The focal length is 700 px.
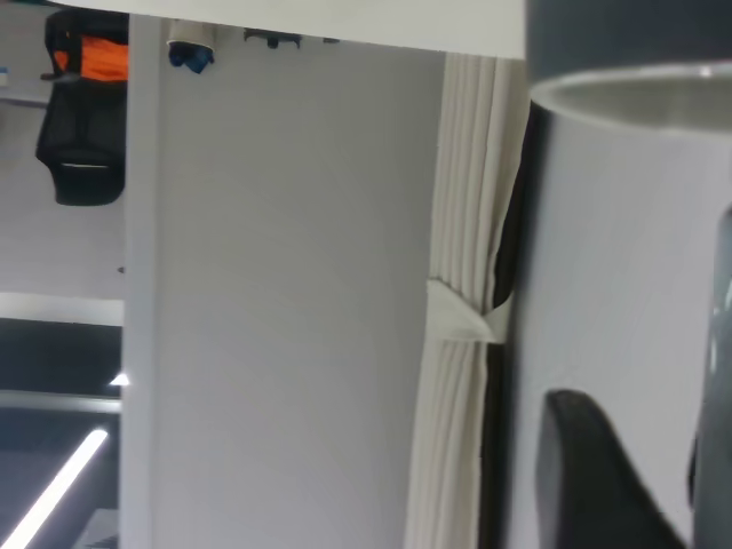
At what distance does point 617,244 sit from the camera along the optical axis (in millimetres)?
866

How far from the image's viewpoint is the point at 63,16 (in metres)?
2.740

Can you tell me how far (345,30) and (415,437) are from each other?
0.955 metres

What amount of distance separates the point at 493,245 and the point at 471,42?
65.3 centimetres

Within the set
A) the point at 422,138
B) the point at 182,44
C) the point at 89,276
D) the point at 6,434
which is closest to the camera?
the point at 182,44

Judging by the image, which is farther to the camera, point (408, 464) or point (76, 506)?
point (76, 506)

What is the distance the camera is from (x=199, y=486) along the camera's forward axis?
1491 mm

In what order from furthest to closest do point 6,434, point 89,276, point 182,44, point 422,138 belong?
point 6,434 → point 89,276 → point 422,138 → point 182,44

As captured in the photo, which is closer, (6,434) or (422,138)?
(422,138)

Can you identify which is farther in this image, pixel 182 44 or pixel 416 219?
pixel 416 219

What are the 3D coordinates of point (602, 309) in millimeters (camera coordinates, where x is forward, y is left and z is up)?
(897, -291, -33)

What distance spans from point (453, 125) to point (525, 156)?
0.466 feet

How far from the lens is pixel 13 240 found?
4.439m

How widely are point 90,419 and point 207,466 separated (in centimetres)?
448.4

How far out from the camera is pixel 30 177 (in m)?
4.405

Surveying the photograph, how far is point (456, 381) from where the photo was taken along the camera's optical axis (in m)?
1.248

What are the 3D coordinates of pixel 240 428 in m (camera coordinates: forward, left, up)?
(1.487, 0.281, -0.308)

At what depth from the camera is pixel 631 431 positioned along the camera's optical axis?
0.806 meters

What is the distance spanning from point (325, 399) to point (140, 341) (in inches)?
15.79

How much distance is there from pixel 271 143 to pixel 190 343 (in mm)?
446

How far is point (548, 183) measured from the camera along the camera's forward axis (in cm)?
111.6

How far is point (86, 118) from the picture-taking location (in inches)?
122.18

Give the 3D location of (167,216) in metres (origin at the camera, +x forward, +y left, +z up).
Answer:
(1.423, 0.416, 0.135)
